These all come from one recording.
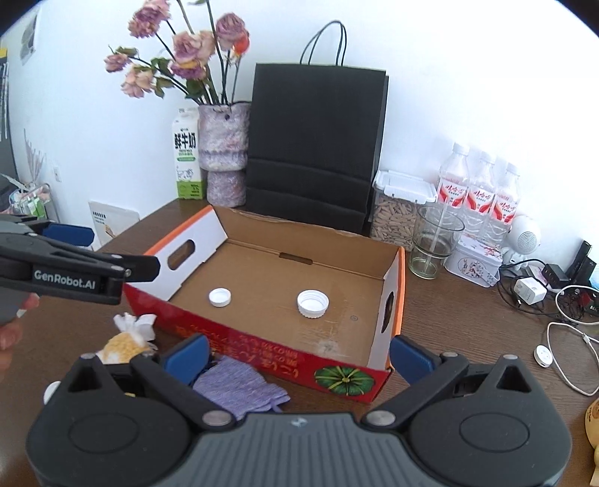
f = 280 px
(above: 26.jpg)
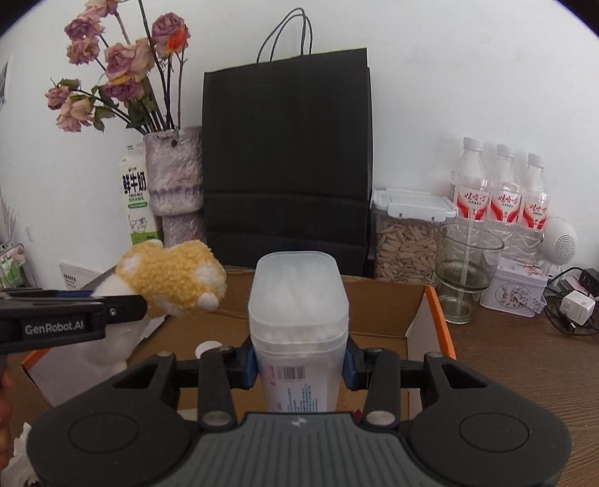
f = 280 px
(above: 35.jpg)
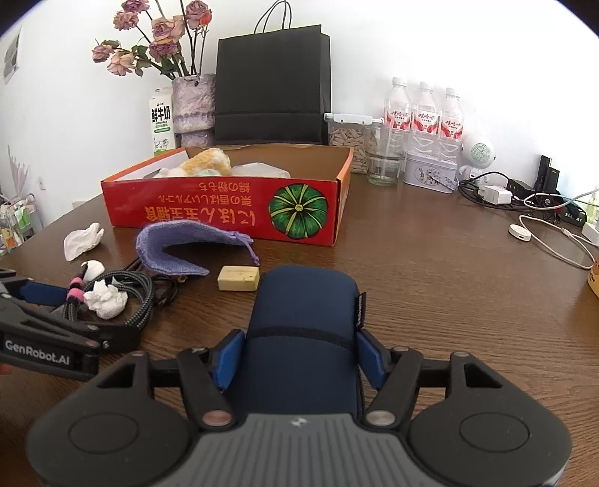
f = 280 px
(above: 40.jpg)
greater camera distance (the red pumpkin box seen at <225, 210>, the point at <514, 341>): red pumpkin box seen at <225, 210>
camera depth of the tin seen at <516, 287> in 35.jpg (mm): 296
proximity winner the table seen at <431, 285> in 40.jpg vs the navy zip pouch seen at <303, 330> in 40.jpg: navy zip pouch
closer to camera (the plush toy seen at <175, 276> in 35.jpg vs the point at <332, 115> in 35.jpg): plush toy seen at <175, 276> in 35.jpg
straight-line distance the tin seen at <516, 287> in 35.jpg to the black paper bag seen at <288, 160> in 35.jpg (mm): 359
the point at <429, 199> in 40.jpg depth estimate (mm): 438
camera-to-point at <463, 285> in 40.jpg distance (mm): 233
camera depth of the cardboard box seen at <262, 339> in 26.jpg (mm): 248
